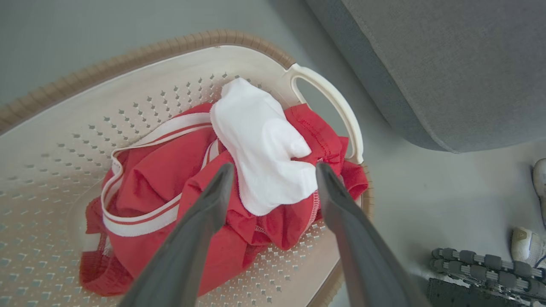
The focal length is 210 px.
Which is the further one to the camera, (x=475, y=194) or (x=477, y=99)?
(x=475, y=194)

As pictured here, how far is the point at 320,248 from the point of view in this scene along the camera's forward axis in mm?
206

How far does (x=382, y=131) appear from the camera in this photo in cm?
41.3

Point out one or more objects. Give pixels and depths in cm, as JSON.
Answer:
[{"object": "laundry basket", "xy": [128, 85], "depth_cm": 14.6}]

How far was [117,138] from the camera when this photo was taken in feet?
0.608

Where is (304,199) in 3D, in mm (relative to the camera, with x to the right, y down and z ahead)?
(28, 34, 192)

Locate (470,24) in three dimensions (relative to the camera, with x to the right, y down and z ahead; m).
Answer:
(0.211, -0.150, 0.208)

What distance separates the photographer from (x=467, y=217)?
47.4 cm

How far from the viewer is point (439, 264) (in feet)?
1.152

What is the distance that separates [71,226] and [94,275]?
0.055m

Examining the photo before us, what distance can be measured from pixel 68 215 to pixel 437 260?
544 millimetres

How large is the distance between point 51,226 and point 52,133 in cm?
10.7

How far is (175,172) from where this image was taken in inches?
7.80

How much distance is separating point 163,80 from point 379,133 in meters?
0.387

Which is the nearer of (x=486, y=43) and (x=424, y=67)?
(x=486, y=43)

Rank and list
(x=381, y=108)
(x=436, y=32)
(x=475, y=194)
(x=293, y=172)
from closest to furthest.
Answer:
(x=293, y=172) → (x=436, y=32) → (x=381, y=108) → (x=475, y=194)

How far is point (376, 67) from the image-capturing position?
31.2 cm

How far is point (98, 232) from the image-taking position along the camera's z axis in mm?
211
